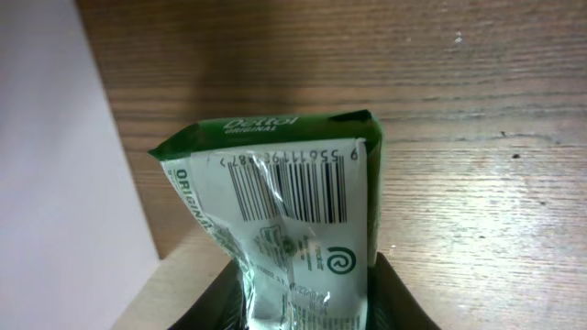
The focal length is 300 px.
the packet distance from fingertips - 1.8 in
